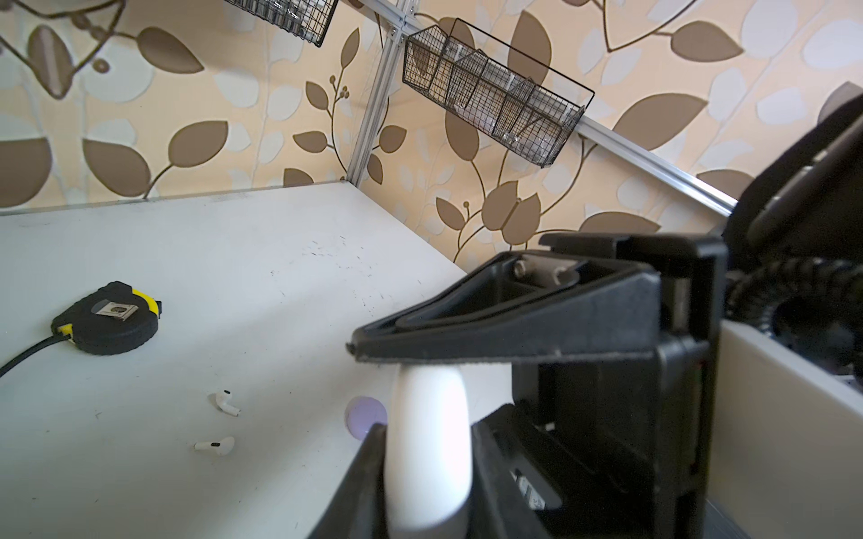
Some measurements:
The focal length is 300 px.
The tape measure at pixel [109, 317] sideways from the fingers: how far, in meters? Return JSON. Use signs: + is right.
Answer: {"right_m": -0.333}
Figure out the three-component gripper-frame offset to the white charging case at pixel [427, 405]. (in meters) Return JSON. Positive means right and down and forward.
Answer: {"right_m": 0.000, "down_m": -0.025, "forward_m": -0.008}
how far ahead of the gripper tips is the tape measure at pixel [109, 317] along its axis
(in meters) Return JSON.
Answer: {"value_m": 0.203}
